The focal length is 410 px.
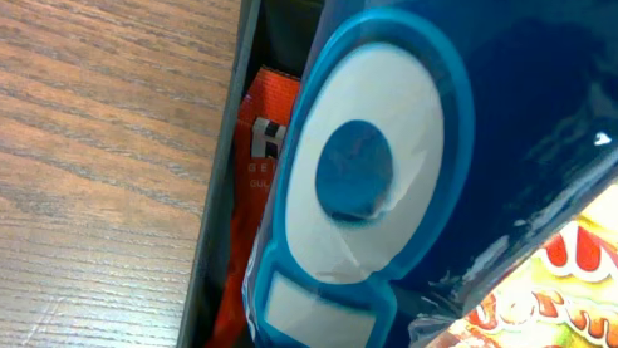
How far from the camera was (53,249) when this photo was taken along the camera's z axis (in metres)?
0.180

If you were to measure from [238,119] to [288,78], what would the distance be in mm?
26

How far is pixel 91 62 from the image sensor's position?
0.190 meters

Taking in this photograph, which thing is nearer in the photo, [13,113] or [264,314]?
[264,314]

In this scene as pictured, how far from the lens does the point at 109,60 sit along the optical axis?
7.54 inches

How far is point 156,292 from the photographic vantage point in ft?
0.615

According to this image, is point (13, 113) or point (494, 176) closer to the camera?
point (494, 176)

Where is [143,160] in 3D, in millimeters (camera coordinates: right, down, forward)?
(-77, -6, 191)

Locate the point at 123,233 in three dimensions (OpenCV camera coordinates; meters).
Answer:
(-0.085, 0.027, 0.186)

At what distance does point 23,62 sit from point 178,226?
0.330ft

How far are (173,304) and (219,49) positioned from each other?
0.124m

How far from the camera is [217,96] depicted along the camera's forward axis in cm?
20.1

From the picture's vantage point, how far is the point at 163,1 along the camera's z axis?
0.199 m

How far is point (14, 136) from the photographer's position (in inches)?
7.09

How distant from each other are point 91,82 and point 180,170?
57 millimetres

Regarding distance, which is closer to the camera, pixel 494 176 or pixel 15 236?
pixel 494 176

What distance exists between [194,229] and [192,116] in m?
0.054

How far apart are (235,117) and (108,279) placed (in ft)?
0.311

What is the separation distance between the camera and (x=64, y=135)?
0.606 ft

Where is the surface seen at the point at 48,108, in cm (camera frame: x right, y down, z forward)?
(-11.7, -2.9, 18.4)

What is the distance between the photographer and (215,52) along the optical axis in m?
0.203
